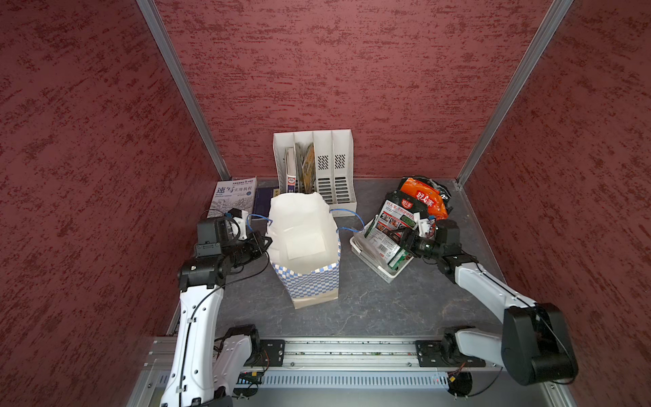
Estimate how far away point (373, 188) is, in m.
1.213
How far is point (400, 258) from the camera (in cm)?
90.7
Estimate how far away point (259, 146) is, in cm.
111.6
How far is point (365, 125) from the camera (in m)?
1.034
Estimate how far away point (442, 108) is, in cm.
97.7
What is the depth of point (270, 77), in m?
0.881
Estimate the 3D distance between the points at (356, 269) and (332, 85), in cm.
69.2
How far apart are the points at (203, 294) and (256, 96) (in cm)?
75.5
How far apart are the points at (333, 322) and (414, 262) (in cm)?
38.5
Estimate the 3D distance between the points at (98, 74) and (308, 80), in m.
0.575
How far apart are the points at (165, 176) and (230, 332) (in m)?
0.547
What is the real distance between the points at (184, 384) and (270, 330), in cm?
44.0
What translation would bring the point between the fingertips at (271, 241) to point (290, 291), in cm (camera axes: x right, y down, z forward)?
5.6, 15.0, 0.2
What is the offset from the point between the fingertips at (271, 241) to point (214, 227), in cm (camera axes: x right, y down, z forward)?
-7.5, -6.2, -19.4
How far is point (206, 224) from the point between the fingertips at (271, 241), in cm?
23.1
